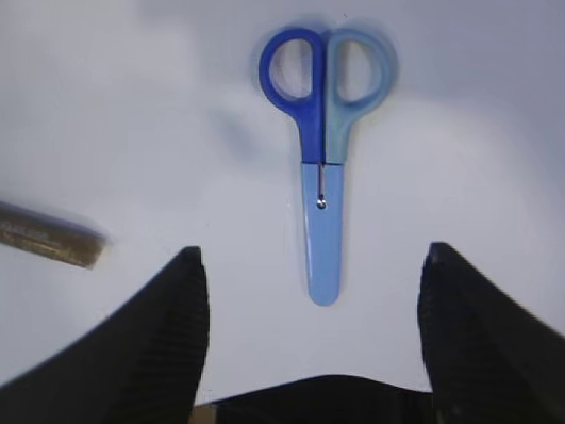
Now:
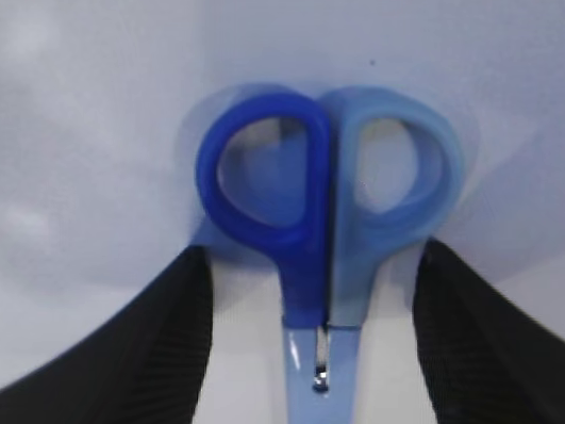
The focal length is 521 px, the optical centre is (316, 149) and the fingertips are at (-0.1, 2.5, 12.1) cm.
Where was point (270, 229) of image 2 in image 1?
[294, 100]
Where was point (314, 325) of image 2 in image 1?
[317, 163]
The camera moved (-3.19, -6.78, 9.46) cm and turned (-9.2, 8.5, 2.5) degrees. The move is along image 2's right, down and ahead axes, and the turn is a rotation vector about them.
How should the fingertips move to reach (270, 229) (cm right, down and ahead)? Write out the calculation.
Same point in image 1: (294, 100)
Lens distortion: small
Without the rotation = (294, 100) rotated by (9.2, -8.5, -2.5) degrees = (209, 15)
Disparity in y = 15 − 229 = -214 px
Pixels from centre = 15 − 149 = -134 px
Depth = (focal length × move down − pixels from centre × move ahead) ÷ disparity = (521 × (-6.78) − (-134) × 9.46) ÷ (-214) = (-3532.38 − (-1267.64)) ÷ (-214) = -2264.74 ÷ (-214) = 10.6 cm
Right of the camera = (x − centre x) × depth ÷ focal length = (270 − 316) × 10.6 ÷ 521 = -0.9 cm
Down from the camera = (y − centre y) × depth ÷ focal length = (229 − 149) × 10.6 ÷ 521 = 1.6 cm
Offset = (right, down, depth) − fingertips = (-0.9, 1.6, 10.6) − (-0.1, 2.5, 12.1) = (-0.8, -0.9, -1.5) cm
Is that point where the fingertips would close? maybe
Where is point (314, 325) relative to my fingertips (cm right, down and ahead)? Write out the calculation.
Same point in image 1: (317, 163)
Lens distortion: small
Without the rotation = (317, 163) rotated by (9.2, -8.5, -2.5) degrees = (237, 80)
Disparity in y = 80 − 325 = -245 px
Pixels from centre = 80 − 149 = -69 px
Depth = (focal length × move down − pixels from centre × move ahead) ÷ disparity = (521 × (-6.78) − (-69) × 9.46) ÷ (-245) = (-3532.38 − (-652.74)) ÷ (-245) = -2879.64 ÷ (-245) = 11.8 cm
Right of the camera = (x − centre x) × depth ÷ focal length = (314 − 316) × 11.8 ÷ 521 = 0.0 cm
Down from the camera = (y − centre y) × depth ÷ focal length = (325 − 149) × 11.8 ÷ 521 = 4.0 cm
Offset = (right, down, depth) − fingertips = (0.0, 4.0, 11.8) − (-0.1, 2.5, 12.1) = (0.1, 1.5, -0.3) cm
Is that point where the fingertips would close? maybe
